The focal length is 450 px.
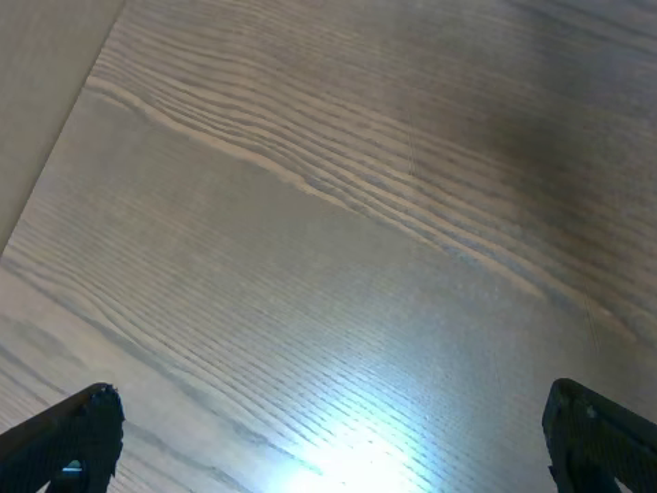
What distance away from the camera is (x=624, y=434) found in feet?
0.224

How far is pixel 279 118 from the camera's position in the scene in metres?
0.377

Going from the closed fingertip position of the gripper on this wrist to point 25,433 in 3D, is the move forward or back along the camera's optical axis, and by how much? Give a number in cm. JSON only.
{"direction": "back", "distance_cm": 2.6}

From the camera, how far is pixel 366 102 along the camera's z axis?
36.2cm

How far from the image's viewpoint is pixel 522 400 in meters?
0.310

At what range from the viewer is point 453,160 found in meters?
0.341

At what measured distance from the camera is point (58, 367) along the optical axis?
15.49 inches

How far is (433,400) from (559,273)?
0.128 m

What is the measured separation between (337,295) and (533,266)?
0.145 meters

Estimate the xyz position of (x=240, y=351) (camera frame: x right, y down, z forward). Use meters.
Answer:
(-0.072, 0.085, 0.359)

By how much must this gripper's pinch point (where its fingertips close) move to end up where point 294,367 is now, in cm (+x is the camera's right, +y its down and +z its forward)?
(-2.4, 6.1, 25.2)

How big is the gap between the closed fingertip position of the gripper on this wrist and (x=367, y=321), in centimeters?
24.8

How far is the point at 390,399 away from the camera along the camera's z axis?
32.9 centimetres

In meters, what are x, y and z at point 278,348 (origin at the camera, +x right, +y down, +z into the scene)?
(-0.040, 0.081, 0.352)

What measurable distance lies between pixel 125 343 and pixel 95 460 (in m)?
0.328

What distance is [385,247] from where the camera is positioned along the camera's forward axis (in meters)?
0.344

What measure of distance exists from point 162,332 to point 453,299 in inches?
9.48

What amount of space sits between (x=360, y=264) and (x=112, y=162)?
251 mm

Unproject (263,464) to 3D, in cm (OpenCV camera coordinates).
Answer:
(-5.1, 17.0, 34.3)

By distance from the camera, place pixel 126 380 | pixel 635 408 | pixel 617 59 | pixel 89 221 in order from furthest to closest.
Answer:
pixel 89 221 > pixel 126 380 > pixel 617 59 > pixel 635 408

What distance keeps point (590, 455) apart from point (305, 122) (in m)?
0.337

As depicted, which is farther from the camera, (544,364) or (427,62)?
(427,62)

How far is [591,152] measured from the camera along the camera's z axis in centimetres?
32.1

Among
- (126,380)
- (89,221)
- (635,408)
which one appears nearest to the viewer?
(635,408)

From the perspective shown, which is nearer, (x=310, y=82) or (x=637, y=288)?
(x=637, y=288)

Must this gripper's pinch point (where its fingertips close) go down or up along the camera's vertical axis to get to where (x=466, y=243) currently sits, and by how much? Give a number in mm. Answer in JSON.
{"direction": "up", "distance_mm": 37}
